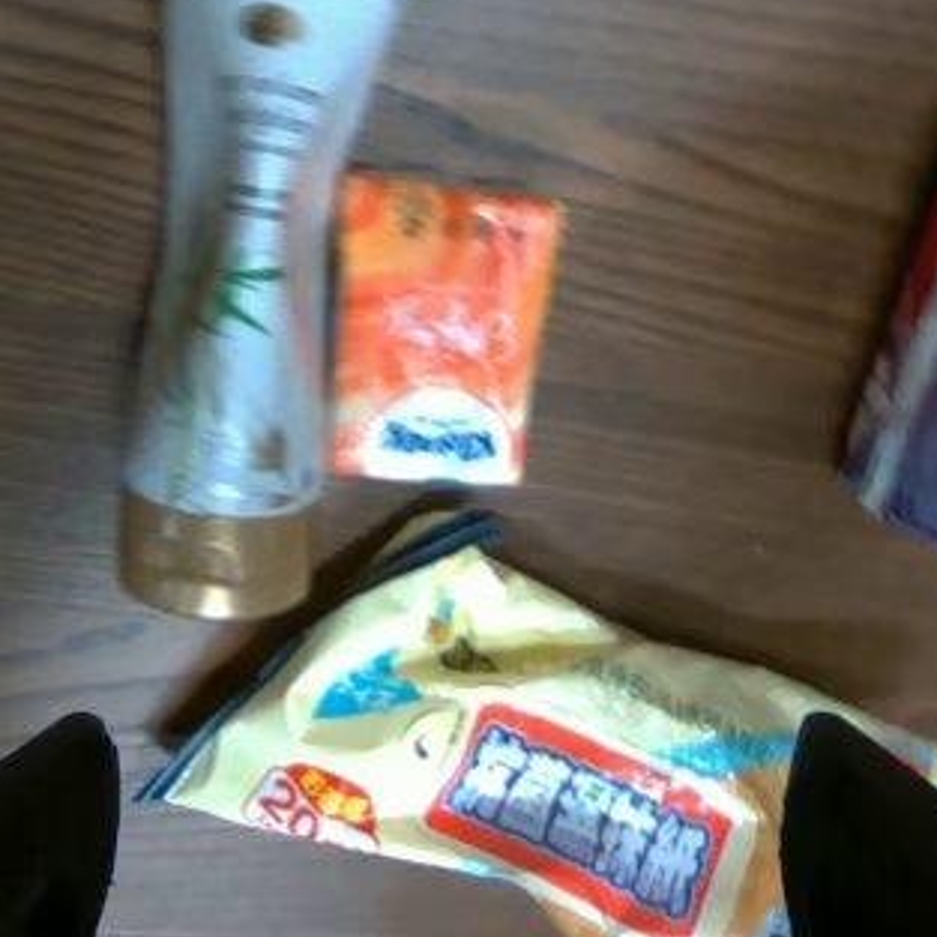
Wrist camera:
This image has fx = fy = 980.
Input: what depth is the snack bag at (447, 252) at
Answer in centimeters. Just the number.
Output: 22.6
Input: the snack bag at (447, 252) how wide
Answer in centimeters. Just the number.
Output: 4.7
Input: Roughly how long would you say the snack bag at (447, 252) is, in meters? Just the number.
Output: 0.072
